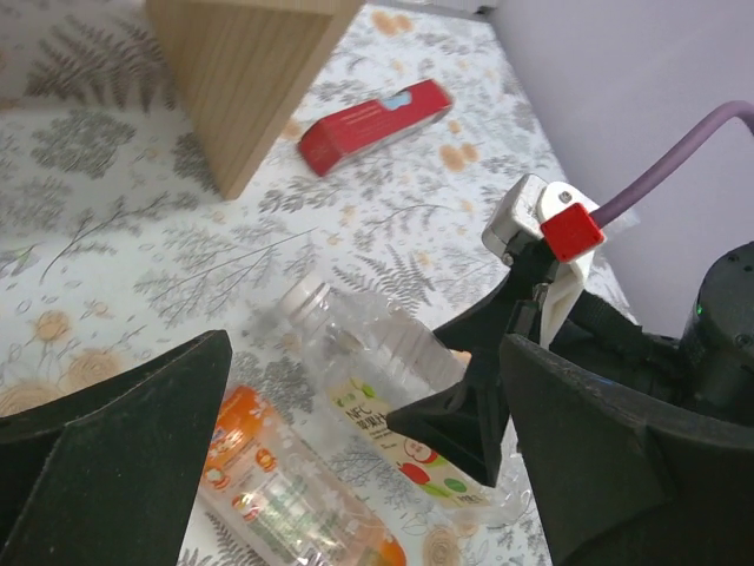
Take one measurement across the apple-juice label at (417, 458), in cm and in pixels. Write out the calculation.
Real size ≈ 13.1 cm
Edges: (339, 386), (469, 506)
Size in pixels = √((469 - 339)² + (506 - 386)²) = 177 px
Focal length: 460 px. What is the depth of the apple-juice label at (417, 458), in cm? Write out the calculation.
Distance = focal length × real size / size in pixels = 460 × 13.1 / 177 = 34.0 cm
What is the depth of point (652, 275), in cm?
71.1
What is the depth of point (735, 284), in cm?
17.1
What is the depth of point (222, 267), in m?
0.372
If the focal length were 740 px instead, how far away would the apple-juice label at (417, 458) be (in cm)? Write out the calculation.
Distance = focal length × real size / size in pixels = 740 × 13.1 / 177 = 54.8 cm
